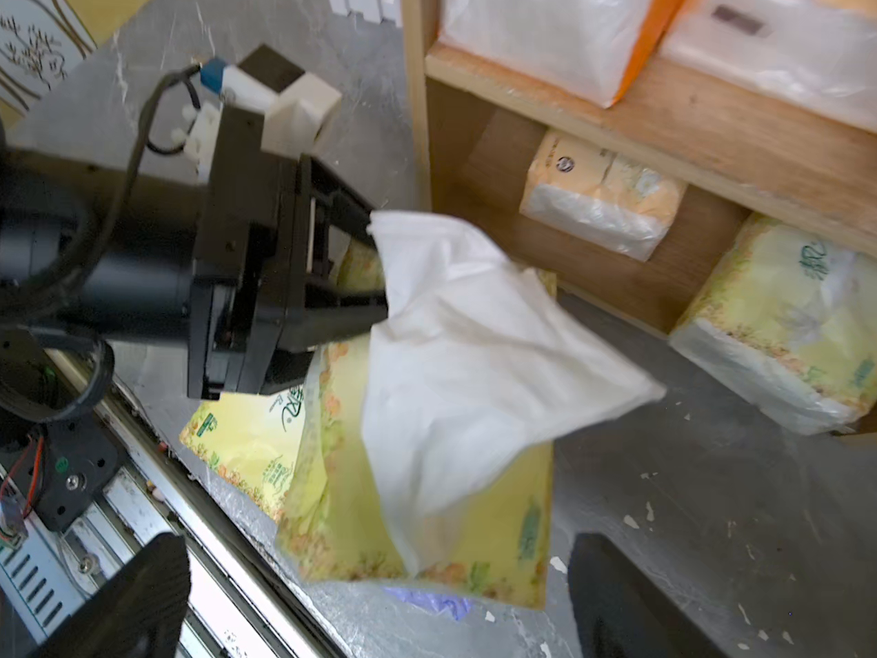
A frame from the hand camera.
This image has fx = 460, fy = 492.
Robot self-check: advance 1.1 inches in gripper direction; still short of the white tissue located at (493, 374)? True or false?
true
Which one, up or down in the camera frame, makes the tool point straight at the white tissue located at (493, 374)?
Camera frame says up.
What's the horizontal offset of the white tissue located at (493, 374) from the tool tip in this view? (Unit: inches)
That's 1.2 inches right.
